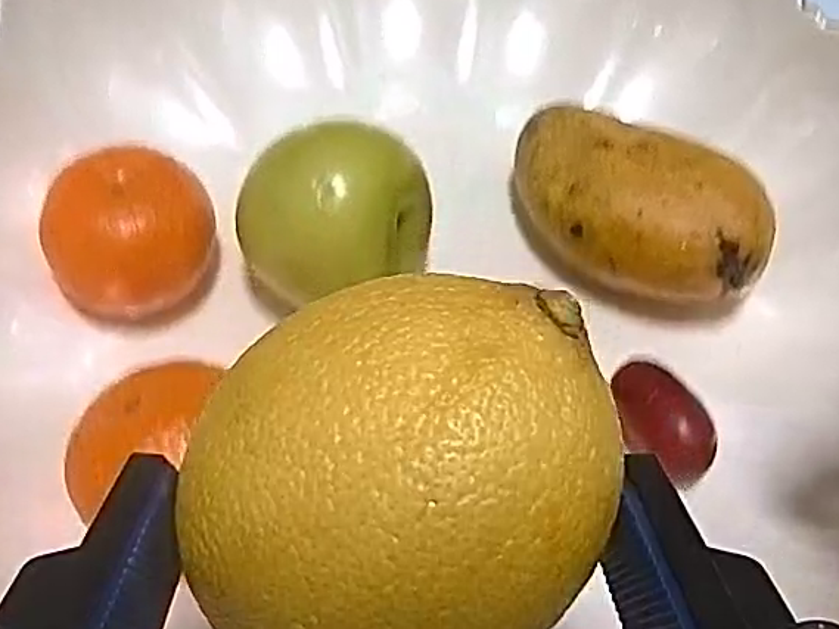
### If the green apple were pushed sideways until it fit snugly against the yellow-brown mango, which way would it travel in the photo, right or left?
right

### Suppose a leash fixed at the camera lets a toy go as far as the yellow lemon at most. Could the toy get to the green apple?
no

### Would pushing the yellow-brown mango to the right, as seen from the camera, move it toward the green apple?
no

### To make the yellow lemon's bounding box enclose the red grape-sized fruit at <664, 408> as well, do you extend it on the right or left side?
right

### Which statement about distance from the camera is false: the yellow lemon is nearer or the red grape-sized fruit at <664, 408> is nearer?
the red grape-sized fruit is nearer

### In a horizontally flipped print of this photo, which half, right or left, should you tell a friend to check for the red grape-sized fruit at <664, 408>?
left

